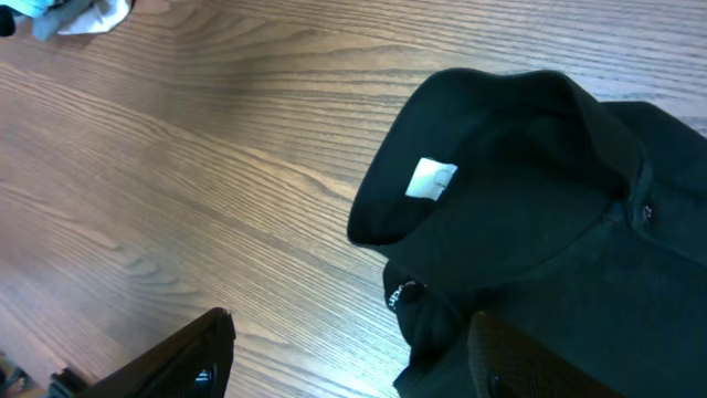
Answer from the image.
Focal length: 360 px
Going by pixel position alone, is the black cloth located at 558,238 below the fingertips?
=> No.
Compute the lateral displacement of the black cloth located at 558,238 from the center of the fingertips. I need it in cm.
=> Laterally, the black cloth located at 558,238 lies away from the gripper tips by 13.5 cm to the right.
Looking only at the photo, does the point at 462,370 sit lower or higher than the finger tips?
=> The point at 462,370 is lower in the photo.
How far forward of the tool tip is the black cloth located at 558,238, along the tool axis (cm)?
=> The axial distance from the jaws to the black cloth located at 558,238 is 12.9 cm.
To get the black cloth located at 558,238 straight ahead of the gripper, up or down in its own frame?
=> In the gripper frame, pointing straight at the black cloth located at 558,238 requires the gripper to move down.
